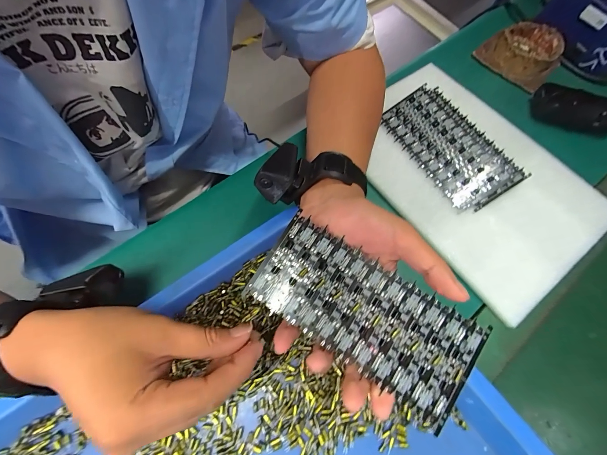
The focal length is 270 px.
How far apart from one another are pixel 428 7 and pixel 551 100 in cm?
66.9

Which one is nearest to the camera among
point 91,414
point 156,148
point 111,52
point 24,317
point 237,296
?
point 91,414

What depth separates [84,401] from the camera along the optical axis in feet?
0.50

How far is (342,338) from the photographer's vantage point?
20.3 centimetres

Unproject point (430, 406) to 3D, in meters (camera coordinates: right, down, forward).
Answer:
(0.087, 0.122, 0.188)

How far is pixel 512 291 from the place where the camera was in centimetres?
34.1

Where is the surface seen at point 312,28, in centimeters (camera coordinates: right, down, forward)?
(1.0, -21.1, 29.0)

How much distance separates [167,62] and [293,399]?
0.32 m

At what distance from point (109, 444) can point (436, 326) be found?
21.0 cm

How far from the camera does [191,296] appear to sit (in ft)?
0.89

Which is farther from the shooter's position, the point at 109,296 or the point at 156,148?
the point at 156,148

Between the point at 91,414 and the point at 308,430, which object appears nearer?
the point at 91,414

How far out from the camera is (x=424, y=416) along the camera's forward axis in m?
0.19

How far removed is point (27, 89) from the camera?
20.4cm

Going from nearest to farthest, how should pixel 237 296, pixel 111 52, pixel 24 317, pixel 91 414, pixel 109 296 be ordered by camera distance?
1. pixel 91 414
2. pixel 24 317
3. pixel 111 52
4. pixel 109 296
5. pixel 237 296

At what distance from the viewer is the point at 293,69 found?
1.37m

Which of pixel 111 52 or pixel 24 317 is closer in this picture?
pixel 24 317

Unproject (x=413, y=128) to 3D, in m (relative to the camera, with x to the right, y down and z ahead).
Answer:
(0.142, -0.128, 0.354)

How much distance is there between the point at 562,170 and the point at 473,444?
34.2 centimetres

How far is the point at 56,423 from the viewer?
9.73 inches

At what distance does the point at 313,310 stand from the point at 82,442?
23.9 centimetres

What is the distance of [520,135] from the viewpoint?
1.321 feet

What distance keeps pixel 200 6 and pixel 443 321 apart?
29.8cm
